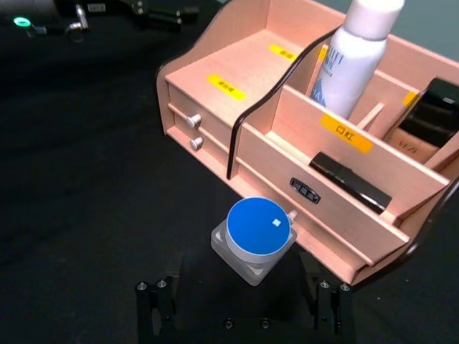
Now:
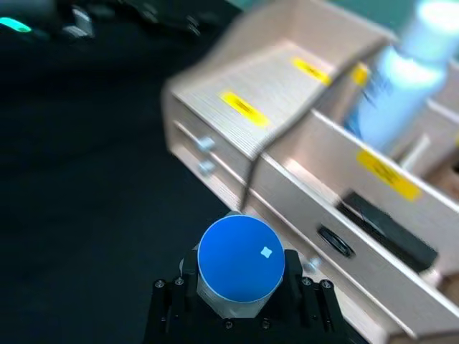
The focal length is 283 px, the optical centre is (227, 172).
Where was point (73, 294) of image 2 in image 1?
[86, 251]
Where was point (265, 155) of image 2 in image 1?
[245, 124]
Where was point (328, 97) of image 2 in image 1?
[295, 73]
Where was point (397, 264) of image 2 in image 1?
[353, 201]
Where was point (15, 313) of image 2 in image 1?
[39, 268]
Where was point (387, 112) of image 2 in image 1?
[343, 81]
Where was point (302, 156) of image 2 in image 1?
[277, 126]
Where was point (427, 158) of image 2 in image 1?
[383, 121]
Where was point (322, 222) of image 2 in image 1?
[295, 177]
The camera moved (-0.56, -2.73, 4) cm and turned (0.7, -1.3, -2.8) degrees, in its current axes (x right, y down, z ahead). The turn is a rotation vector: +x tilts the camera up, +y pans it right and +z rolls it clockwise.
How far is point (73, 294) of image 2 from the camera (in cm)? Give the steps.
Match in image 1: (86, 251)
Lens distortion: small
Without the rotation = (86, 251) rotated by (-0.7, 1.3, 2.8) degrees = (90, 247)
Disparity in y = 247 - 294 = -47 px
Pixels from centre = 247 - 172 = 75 px
Depth = (focal length * move down - pixels from centre * move ahead) / disparity = (283 * (-2.73) - 75 * 4) / (-47) = (-772.59 - 300) / (-47) = -1072.59 / (-47) = 22.8 cm
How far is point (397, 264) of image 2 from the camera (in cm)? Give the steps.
Match in image 1: (353, 201)
Lens distortion: small
Without the rotation = (353, 201) rotated by (-0.7, 1.3, 2.8) degrees = (359, 211)
Disparity in y = 211 - 264 = -53 px
Pixels from centre = 211 - 172 = 39 px
Depth = (focal length * move down - pixels from centre * move ahead) / disparity = (283 * (-2.73) - 39 * 4) / (-53) = (-772.59 - 156) / (-53) = -928.59 / (-53) = 17.5 cm
